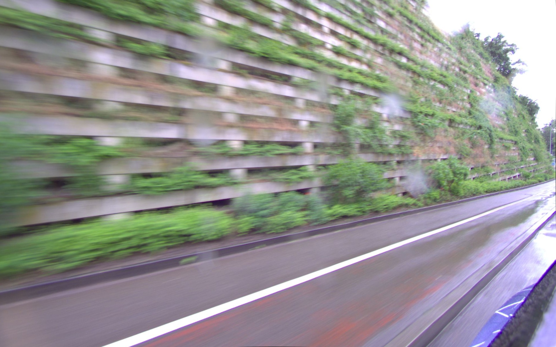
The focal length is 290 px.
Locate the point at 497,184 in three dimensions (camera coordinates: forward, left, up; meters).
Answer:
(16.59, -12.86, -0.82)

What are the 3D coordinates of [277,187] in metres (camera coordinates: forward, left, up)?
(6.75, -0.09, -0.39)

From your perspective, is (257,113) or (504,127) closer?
(257,113)

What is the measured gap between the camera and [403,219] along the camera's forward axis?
7.53m

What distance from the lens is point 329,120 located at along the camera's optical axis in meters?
8.60

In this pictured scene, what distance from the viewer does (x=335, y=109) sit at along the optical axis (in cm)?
889

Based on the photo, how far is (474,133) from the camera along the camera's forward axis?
1552 cm

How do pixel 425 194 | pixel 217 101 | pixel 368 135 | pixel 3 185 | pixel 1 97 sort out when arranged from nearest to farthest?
pixel 3 185
pixel 1 97
pixel 217 101
pixel 368 135
pixel 425 194

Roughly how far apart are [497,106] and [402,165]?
1994 cm

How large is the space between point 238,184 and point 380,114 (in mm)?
7622

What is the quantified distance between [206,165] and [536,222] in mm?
8750

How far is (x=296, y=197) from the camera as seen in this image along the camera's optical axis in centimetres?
733

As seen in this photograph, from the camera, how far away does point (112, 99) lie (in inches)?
189

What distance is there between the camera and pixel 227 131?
19.9 ft

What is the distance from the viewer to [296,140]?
7.58 meters

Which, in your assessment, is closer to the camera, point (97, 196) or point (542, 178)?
point (97, 196)

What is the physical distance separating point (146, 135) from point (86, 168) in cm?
104

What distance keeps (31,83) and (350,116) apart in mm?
7622

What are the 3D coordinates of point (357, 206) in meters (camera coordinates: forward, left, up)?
(7.48, -2.17, -0.92)

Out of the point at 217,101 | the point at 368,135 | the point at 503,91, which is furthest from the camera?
the point at 503,91

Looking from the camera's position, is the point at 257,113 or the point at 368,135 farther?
the point at 368,135

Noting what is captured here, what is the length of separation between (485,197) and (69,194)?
15.6m

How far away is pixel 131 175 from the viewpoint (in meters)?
4.82
